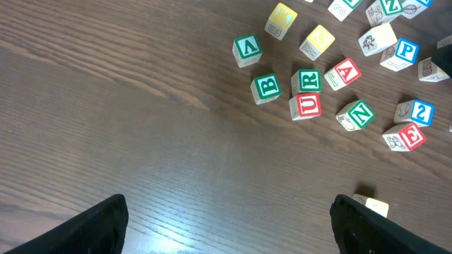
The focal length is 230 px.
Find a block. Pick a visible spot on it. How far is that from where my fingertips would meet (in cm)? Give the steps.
Where the fingertips would meet: at (225, 208), depth: about 9.5 cm
Block: at (378, 38), depth: about 31.4 cm
Ahead = object depth - fingertip depth = 31.4 - 9.5 = 21.9 cm
Right of the fingertips: about 21.0 cm
Down from the fingertips: about -15.7 cm
Distance = sqrt(ahead^2 + right^2 + down^2) = sqrt(21.9^2 + 21.0^2 + (-15.7)^2) = 34.2 cm
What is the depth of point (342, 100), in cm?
33.2
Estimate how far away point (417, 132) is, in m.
0.301
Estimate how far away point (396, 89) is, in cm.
33.9
